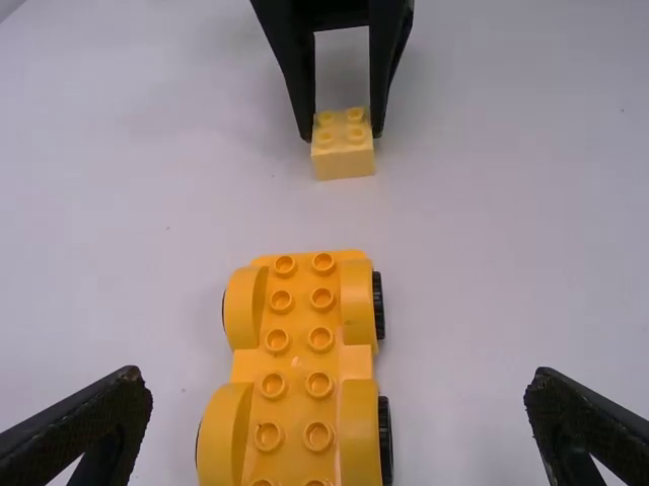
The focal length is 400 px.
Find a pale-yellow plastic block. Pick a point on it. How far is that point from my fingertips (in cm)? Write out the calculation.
Where the fingertips would meet: at (335, 390), depth ~ 9.5 cm
Pale-yellow plastic block: at (341, 142), depth ~ 20.3 cm
Forward = object depth - fingertip depth = 20.3 - 9.5 = 10.8 cm
Right of the fingertips ~ 0.4 cm
Down from the fingertips ~ -8.8 cm
Distance = sqrt(forward**2 + right**2 + down**2) = sqrt(10.8**2 + 0.4**2 + (-8.8)**2) = 13.9 cm
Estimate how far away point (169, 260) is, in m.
0.201
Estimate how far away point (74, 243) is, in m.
0.218
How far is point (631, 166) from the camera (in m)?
0.193
